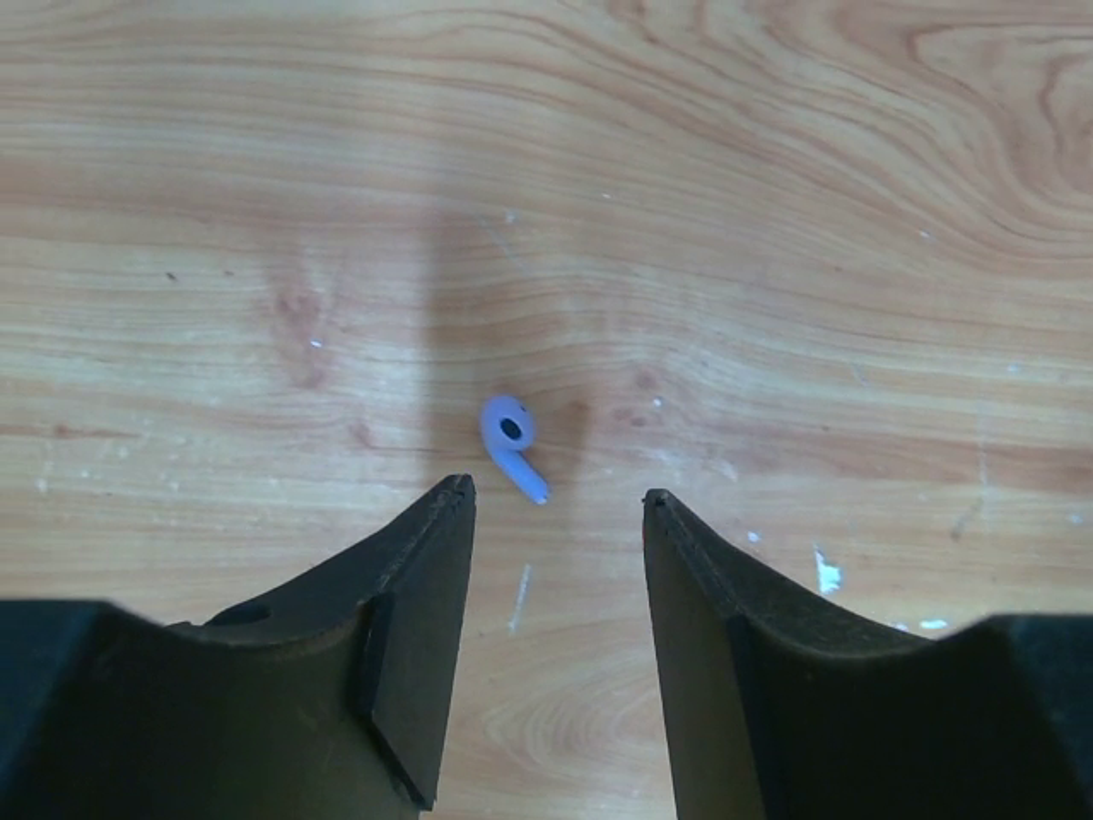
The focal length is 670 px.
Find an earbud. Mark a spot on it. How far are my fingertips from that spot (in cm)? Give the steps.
Where the fingertips would meet: at (553, 499), depth ≈ 14.9 cm
Earbud: at (506, 422), depth ≈ 18.2 cm
Forward = object depth - fingertip depth = 18.2 - 14.9 = 3.3 cm
Right of the fingertips ≈ -1.3 cm
Down from the fingertips ≈ -1.7 cm
Straight-line distance = √(forward² + right² + down²) = √(3.3² + (-1.3)² + (-1.7)²) = 3.9 cm
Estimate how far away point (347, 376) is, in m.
0.18
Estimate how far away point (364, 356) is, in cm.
17.5
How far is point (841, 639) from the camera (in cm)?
6.8
